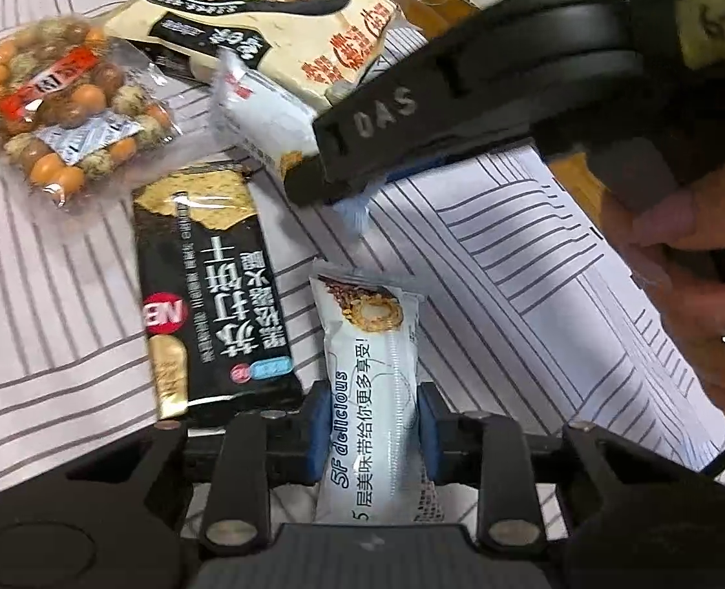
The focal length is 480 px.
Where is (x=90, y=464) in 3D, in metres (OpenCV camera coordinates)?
(-0.051, 0.032, 0.077)

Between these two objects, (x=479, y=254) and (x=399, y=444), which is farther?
(x=479, y=254)

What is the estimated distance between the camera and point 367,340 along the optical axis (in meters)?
0.153

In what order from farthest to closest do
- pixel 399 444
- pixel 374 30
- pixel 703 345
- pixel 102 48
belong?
pixel 374 30, pixel 102 48, pixel 399 444, pixel 703 345

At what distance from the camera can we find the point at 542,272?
0.869 ft

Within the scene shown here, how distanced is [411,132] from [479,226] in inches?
6.78

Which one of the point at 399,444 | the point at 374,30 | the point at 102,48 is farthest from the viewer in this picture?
the point at 374,30

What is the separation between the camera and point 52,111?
0.184m

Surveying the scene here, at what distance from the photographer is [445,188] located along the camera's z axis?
27.1 centimetres

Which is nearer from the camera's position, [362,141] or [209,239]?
[362,141]

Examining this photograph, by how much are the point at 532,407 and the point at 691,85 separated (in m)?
0.168

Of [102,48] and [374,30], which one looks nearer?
[102,48]

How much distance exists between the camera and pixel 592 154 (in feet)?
0.376

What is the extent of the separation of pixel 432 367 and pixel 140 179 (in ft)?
0.500

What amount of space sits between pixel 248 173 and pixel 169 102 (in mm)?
70

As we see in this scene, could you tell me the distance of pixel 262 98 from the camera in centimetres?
20.3

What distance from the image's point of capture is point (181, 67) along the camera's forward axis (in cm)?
23.2

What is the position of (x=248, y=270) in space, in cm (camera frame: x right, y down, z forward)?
(-4.5, -0.9, 18.8)

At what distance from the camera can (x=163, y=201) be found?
0.190 m

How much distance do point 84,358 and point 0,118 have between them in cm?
12.8

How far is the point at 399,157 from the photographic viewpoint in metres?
0.113

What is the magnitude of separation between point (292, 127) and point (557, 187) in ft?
0.839

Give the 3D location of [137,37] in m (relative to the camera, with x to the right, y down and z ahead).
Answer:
(-0.128, -0.145, 0.225)
